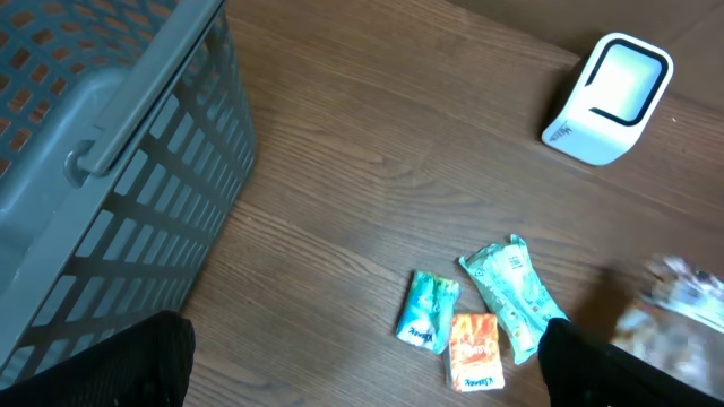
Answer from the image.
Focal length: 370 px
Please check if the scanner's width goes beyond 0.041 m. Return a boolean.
True
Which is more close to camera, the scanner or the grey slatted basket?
The grey slatted basket.
